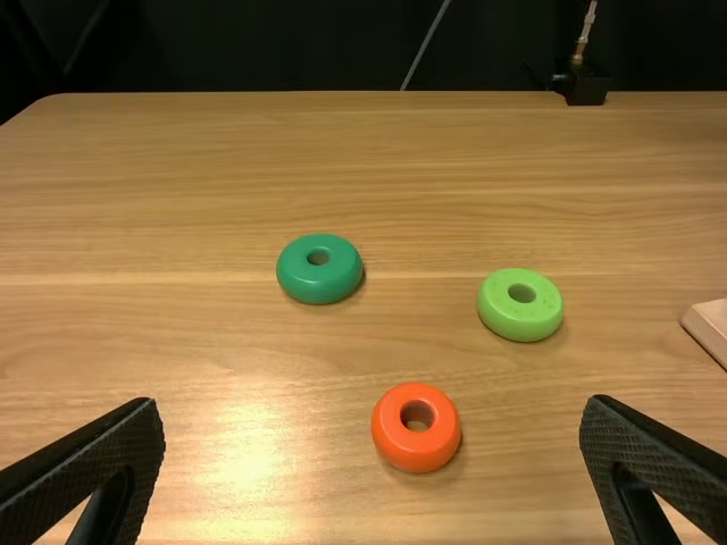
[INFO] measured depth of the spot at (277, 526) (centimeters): 19.3
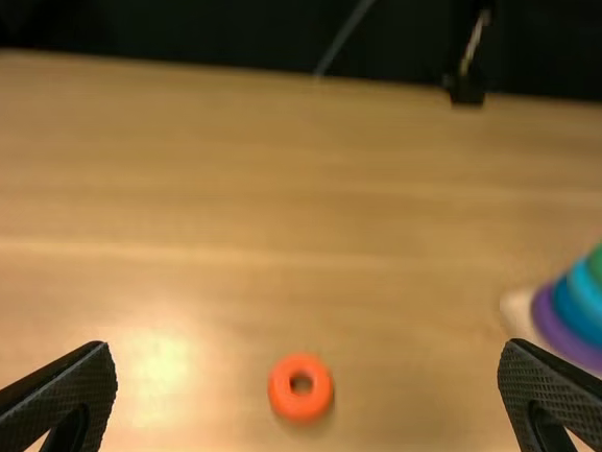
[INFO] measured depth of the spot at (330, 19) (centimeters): 59.5
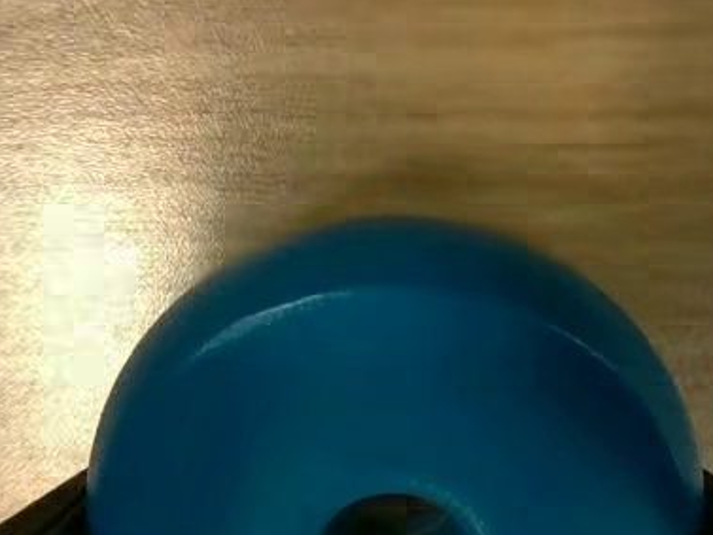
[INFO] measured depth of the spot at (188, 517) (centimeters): 7.6
